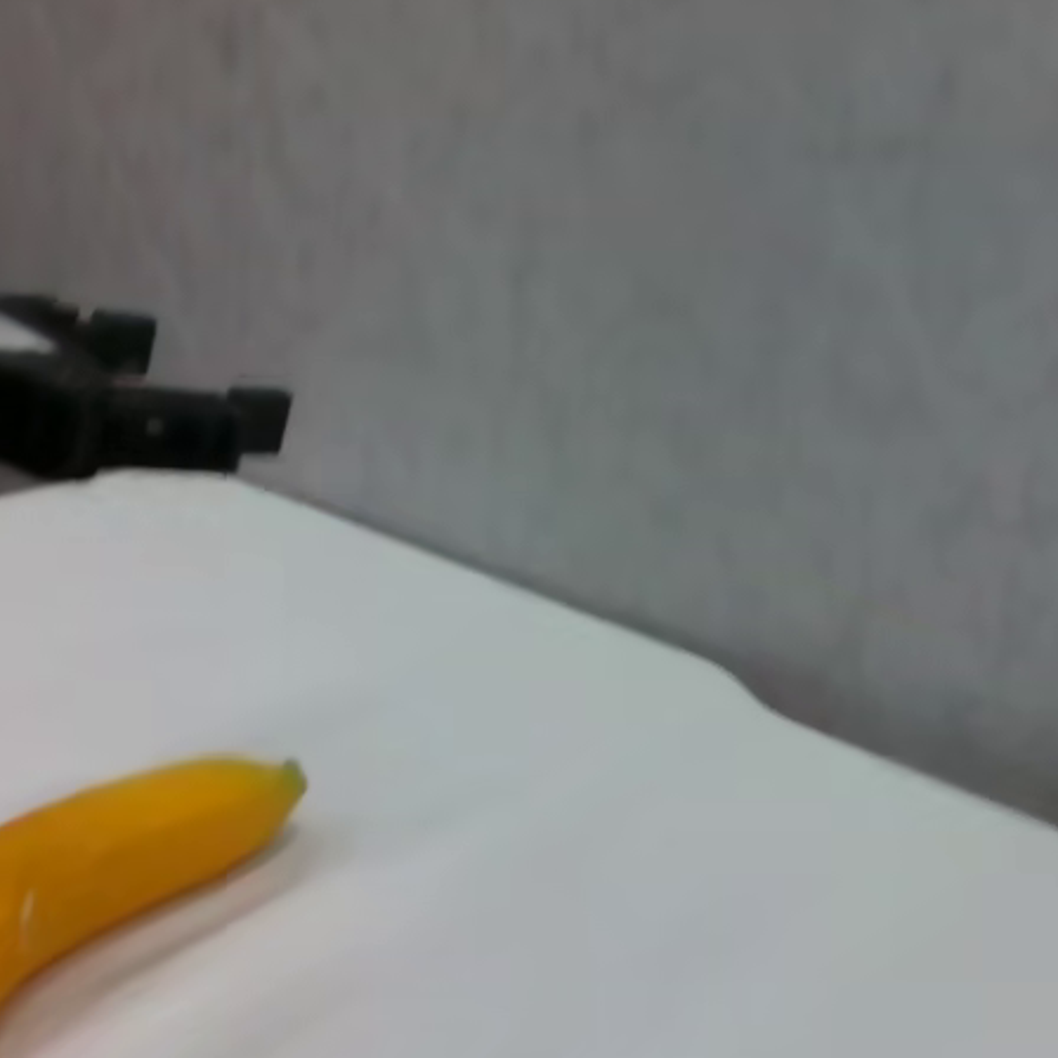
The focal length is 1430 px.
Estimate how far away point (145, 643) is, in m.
0.631
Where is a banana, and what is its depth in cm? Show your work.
Position in the image: (31, 882)
Edges: (2, 824), (86, 941)
Apparent span = sqrt((86 - 2)^2 + (941 - 824)^2) = 144 px
Physical span: about 4.2 cm
Depth = focal length * physical span / apparent span = 1430 * 4.2 / 144 = 41.7 cm
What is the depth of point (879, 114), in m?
0.566
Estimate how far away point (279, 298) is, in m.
0.818
